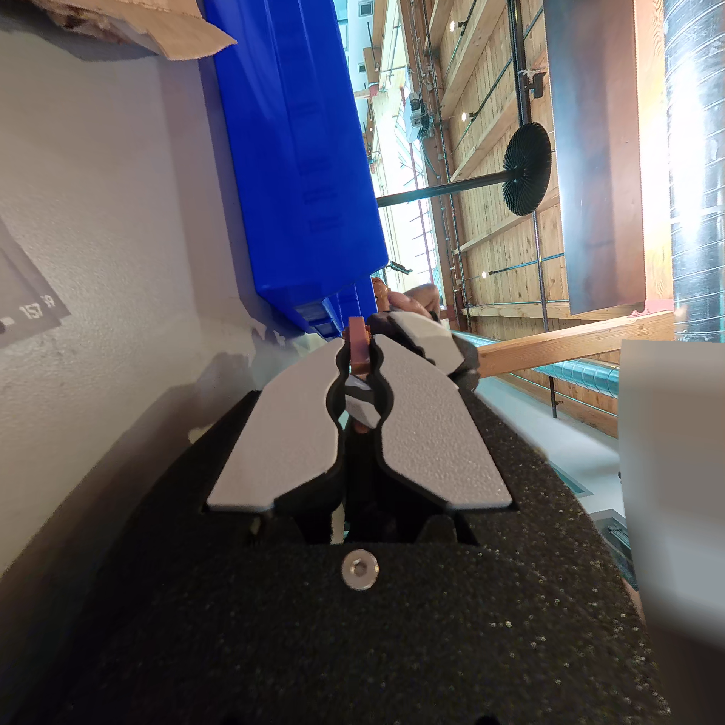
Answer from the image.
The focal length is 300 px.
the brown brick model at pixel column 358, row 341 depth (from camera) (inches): 5
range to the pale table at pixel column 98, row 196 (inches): 4
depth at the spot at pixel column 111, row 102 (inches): 4
